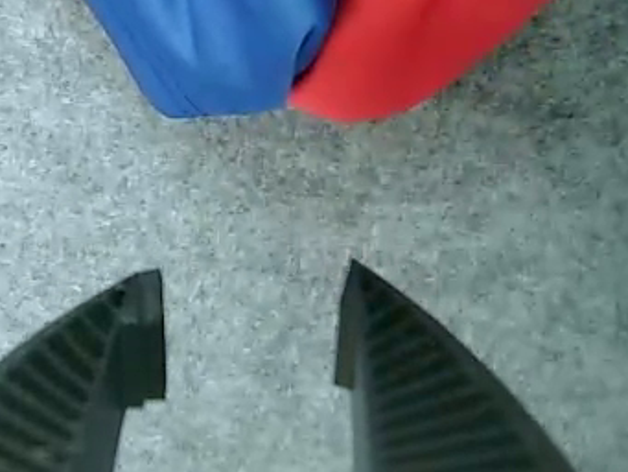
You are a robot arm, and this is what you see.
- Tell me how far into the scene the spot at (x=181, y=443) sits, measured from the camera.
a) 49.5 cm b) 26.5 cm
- b
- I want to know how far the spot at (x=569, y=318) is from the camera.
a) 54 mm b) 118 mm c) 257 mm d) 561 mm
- c
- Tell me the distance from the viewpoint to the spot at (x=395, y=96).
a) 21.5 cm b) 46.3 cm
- a
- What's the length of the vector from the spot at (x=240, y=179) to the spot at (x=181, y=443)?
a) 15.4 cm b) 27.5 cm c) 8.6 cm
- c
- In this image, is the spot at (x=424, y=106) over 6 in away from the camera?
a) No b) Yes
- b
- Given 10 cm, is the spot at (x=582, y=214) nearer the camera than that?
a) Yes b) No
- b
